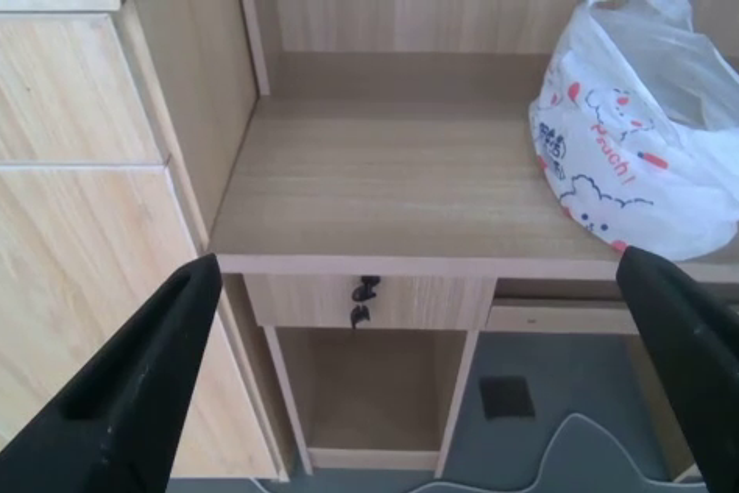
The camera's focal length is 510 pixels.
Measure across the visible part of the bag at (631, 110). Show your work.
Actual size ~ 27.9 cm
Edge pixels: (564, 30), (735, 234)
Size in pixels = sqrt((735 - 564)**2 + (234 - 30)**2) = 266 px
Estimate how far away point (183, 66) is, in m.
0.425
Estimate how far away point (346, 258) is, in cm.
49.2
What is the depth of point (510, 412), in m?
1.034
